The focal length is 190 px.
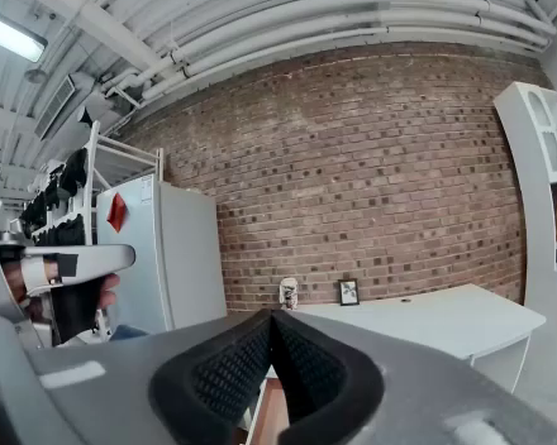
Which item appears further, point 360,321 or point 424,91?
point 424,91

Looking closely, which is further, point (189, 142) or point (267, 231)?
point (189, 142)

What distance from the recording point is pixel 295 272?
1.137m

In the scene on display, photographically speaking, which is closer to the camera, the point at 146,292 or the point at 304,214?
the point at 146,292

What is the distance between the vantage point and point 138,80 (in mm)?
1034

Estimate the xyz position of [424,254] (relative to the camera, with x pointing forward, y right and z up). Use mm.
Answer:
(954, 842, -189)

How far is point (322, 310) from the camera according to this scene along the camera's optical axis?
0.996 m

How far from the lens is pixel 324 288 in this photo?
1093mm

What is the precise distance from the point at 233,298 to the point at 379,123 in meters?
1.473

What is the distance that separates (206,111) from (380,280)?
5.558 ft

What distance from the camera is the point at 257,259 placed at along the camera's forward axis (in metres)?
1.198

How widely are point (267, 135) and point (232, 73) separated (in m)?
0.691

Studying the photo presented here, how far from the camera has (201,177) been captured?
1.316 m

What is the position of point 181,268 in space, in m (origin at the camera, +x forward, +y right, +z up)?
(0.835, -0.456, -0.221)

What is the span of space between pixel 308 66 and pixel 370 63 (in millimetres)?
440

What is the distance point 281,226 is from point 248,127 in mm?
728

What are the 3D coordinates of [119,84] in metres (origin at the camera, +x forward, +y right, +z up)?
(1.076, -1.309, 1.147)

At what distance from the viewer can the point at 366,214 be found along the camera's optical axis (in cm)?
104.5

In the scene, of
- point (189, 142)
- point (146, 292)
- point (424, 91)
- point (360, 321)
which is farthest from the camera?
point (189, 142)

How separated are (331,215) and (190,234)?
78.1 centimetres

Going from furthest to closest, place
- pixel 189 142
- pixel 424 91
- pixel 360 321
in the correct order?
pixel 189 142, pixel 424 91, pixel 360 321

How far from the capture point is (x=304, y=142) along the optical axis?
1137mm

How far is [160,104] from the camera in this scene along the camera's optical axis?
1457 millimetres
